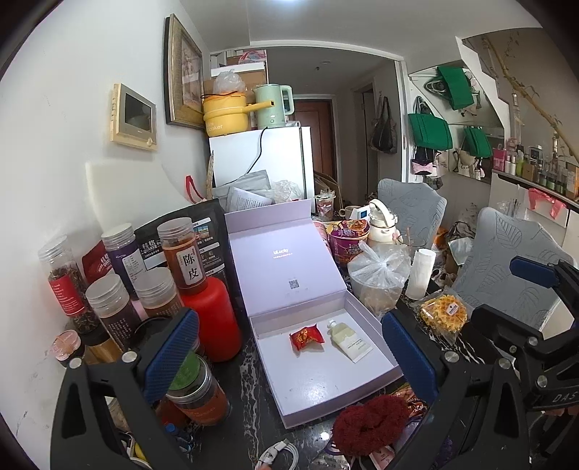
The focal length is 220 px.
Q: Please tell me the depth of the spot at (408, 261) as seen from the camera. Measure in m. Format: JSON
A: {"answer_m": 0.469}
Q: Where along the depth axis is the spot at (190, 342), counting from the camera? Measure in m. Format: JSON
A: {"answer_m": 0.094}
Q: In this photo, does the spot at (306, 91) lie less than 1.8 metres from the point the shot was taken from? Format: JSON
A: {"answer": false}
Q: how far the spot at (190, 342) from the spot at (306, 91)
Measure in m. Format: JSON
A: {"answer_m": 3.913}
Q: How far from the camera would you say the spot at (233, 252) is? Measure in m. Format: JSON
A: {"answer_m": 0.510}
